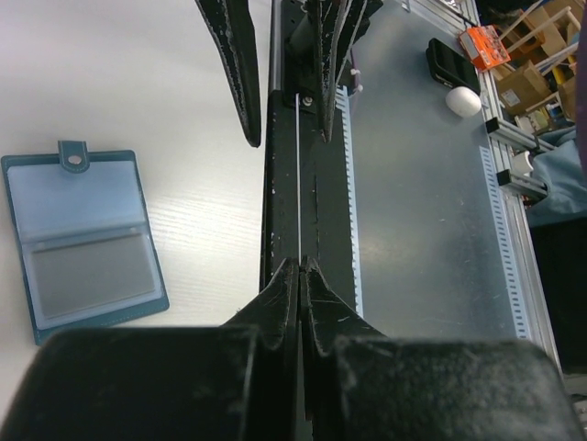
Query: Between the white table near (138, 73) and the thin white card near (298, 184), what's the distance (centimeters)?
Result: 22.0
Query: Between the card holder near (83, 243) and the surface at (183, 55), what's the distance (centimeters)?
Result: 25.2
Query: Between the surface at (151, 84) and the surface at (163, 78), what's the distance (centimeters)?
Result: 1.7
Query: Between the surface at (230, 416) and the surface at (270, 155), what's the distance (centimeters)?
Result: 43.4
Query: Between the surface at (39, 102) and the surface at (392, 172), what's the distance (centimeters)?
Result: 45.6
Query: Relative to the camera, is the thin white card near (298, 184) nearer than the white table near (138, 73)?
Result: no
